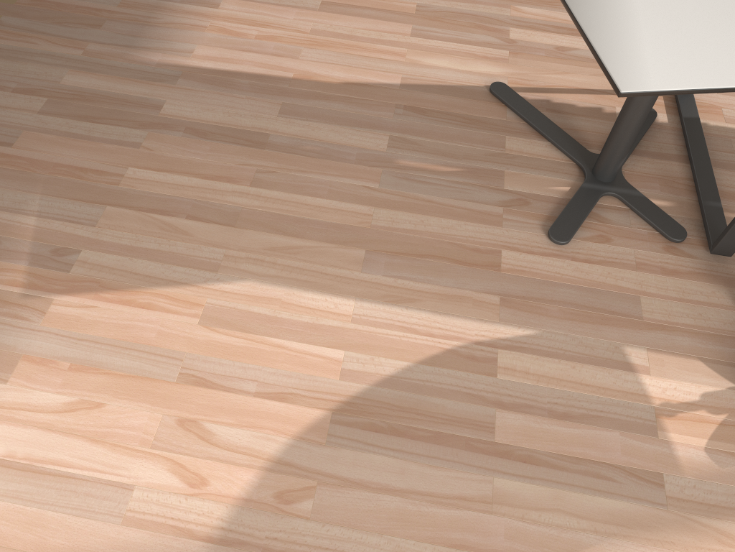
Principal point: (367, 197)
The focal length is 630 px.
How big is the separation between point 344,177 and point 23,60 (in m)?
1.36

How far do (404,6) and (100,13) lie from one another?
4.23 feet

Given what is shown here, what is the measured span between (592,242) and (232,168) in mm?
1199

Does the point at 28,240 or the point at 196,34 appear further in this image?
the point at 196,34

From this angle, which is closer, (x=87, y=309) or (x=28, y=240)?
(x=87, y=309)

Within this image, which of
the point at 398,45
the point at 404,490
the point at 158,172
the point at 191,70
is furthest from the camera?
the point at 398,45

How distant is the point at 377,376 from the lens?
5.50 ft

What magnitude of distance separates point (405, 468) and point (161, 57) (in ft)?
5.83

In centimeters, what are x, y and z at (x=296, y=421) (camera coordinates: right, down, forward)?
(-18, 56, 159)

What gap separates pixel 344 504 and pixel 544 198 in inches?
45.3

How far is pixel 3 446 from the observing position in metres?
1.52

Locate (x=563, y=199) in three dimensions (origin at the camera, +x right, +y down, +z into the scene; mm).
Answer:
(657, 6, 2113)

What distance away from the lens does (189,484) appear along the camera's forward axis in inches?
58.4

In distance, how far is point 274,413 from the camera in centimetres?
160

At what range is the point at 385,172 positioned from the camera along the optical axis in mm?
2147

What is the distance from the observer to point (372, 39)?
8.60ft

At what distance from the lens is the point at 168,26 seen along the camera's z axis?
2.61 meters

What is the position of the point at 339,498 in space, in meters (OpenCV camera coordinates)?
(-0.07, 0.70, 1.48)

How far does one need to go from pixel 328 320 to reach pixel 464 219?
57 centimetres

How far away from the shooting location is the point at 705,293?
74.9 inches

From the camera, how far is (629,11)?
1.61 meters

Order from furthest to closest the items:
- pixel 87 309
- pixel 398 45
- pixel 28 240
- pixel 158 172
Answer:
1. pixel 398 45
2. pixel 158 172
3. pixel 28 240
4. pixel 87 309

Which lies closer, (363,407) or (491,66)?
(363,407)
